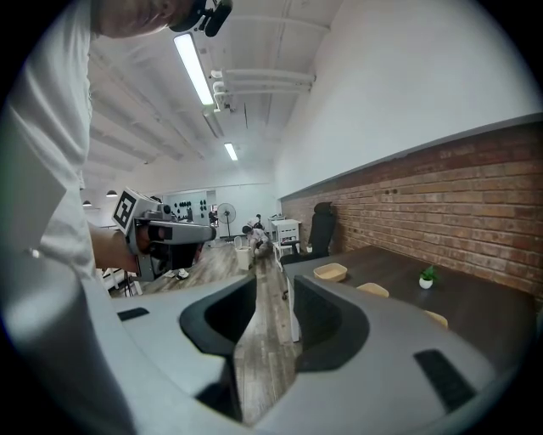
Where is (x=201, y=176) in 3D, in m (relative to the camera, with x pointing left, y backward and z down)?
(3.082, -4.737, -1.545)

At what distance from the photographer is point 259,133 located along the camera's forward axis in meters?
3.16

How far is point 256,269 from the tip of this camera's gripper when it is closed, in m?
2.45

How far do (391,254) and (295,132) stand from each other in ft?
8.09

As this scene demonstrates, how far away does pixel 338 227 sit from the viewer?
58.40 inches

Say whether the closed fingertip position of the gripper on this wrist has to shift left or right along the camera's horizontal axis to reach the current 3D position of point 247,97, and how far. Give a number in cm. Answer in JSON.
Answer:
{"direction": "left", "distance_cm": 52.2}

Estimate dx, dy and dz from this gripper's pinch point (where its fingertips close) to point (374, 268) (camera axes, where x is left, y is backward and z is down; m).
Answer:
(-0.578, -0.490, 0.268)

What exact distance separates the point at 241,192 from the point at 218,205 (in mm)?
1076

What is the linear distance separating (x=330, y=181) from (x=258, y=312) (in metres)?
1.84

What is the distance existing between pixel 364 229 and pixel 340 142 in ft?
2.85

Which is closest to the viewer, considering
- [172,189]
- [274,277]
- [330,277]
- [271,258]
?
[330,277]

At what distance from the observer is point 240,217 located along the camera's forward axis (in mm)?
4961

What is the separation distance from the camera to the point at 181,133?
8.854 feet

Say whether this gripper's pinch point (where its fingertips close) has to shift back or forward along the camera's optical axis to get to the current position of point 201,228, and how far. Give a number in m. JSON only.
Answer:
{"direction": "forward", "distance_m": 0.076}

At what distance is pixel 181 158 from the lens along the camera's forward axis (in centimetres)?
442.2

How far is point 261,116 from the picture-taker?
97.39 inches

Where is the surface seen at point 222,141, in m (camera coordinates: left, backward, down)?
(1.340, -2.827, -1.816)

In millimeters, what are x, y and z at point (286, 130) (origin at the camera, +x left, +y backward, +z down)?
(-259, -2848, -2073)

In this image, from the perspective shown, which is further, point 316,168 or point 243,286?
point 316,168

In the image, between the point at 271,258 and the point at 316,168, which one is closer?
the point at 316,168

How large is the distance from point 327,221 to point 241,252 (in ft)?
5.58

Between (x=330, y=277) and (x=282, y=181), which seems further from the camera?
(x=282, y=181)

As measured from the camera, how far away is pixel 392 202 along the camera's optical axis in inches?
29.47

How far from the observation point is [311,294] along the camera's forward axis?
7.6cm

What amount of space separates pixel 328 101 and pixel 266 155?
152.83 inches

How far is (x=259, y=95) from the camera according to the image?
183.3 cm

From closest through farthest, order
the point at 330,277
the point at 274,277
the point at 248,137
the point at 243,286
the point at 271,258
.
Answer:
the point at 243,286
the point at 330,277
the point at 274,277
the point at 271,258
the point at 248,137
